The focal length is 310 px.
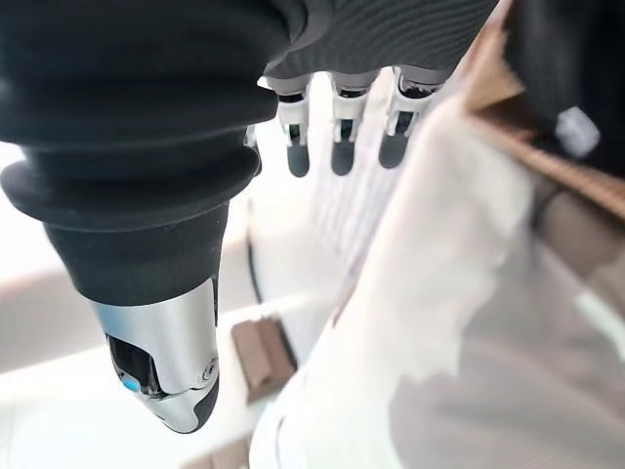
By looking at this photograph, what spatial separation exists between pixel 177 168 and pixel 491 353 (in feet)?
1.12

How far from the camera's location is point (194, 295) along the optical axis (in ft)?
0.25

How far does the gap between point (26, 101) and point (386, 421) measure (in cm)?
39.0

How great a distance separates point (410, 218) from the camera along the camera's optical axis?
364 mm

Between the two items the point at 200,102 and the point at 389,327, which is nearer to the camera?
the point at 200,102

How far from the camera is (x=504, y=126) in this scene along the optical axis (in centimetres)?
34.7

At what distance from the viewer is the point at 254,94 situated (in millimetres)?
63

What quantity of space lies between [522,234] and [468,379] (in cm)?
17.4

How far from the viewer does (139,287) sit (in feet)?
0.23

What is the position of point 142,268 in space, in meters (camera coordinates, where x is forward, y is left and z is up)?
(0.066, 0.033, -0.004)

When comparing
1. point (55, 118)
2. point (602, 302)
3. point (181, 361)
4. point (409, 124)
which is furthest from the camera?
point (602, 302)

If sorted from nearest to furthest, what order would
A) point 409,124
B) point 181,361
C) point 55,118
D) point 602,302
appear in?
point 55,118 < point 181,361 < point 409,124 < point 602,302

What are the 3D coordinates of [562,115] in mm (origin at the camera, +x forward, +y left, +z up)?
(287, -245, 124)

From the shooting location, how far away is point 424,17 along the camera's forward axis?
0.08 m

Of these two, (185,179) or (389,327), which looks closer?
(185,179)

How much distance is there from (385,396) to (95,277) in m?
0.35

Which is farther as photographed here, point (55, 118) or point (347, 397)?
point (347, 397)

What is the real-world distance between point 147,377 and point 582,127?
375mm

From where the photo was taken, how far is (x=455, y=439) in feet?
0.95

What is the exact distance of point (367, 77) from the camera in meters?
0.13

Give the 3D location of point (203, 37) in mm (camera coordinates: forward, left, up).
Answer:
(51, 16, 35)

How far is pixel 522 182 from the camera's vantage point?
349mm

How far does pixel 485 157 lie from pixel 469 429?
28.5 centimetres
